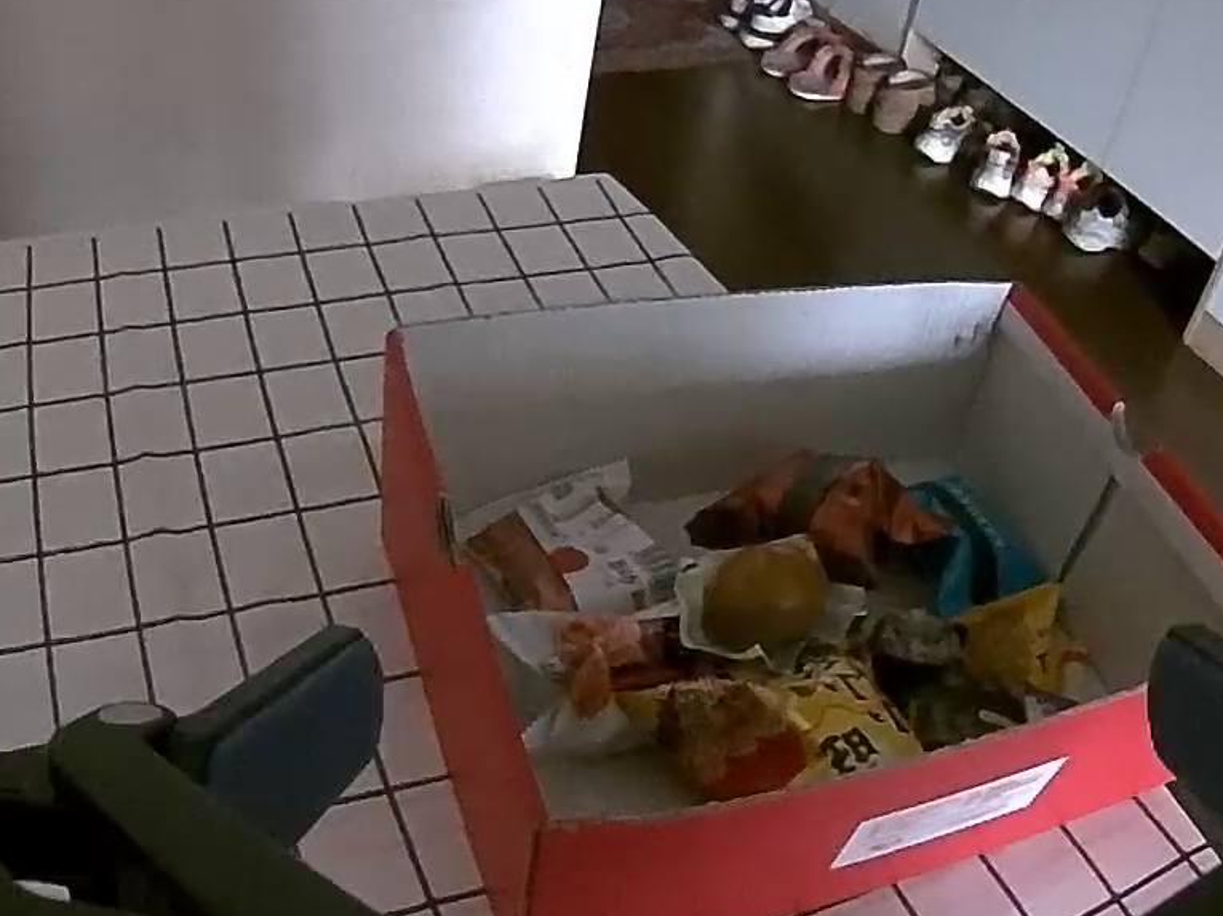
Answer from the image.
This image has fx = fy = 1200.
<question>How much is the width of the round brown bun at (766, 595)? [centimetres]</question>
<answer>Approximately 4.4 cm</answer>
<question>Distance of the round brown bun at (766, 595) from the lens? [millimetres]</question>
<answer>Approximately 407 mm</answer>
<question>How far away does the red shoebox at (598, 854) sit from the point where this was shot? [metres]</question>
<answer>Approximately 0.290 m</answer>
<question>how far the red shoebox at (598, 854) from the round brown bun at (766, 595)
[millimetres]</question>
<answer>Approximately 133 mm</answer>
